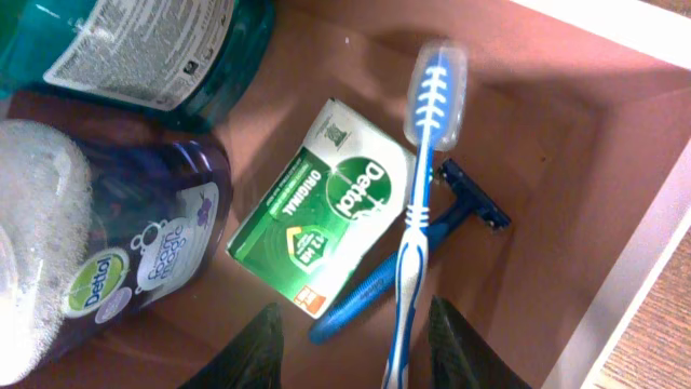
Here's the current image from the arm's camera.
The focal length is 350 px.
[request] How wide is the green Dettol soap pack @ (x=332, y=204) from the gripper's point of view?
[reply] About 51 mm across.
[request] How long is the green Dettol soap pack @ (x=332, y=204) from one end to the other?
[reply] around 85 mm
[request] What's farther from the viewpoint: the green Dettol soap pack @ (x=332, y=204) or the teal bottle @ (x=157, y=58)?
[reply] My answer is the green Dettol soap pack.
